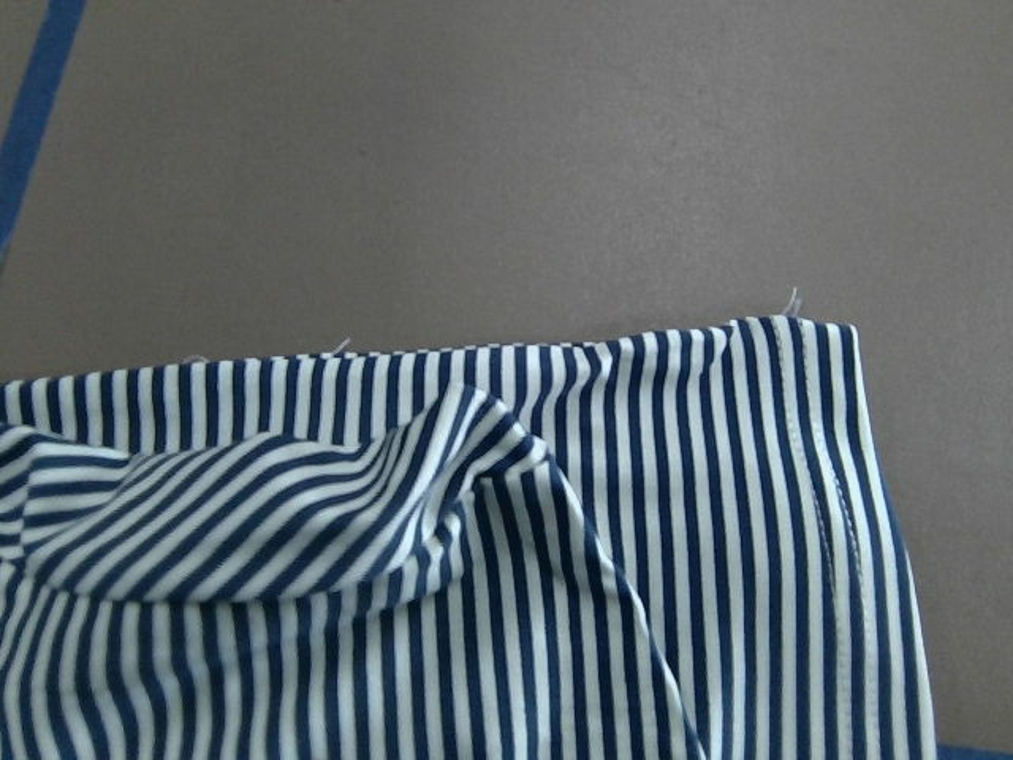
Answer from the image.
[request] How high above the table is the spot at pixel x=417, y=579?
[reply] 0.7 inches
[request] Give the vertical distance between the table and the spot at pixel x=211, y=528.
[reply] 0.9 inches
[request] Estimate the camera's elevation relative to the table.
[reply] 7.5 inches
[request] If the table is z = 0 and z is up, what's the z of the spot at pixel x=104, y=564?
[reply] 0.9 inches
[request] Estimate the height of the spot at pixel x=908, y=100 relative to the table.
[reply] 0.0 inches
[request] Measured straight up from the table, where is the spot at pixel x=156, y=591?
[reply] 0.9 inches
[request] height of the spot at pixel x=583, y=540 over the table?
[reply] 0.7 inches
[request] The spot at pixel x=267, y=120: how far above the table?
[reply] 0.0 inches
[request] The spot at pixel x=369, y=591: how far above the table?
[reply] 0.7 inches
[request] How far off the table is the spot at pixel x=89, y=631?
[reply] 0.7 inches
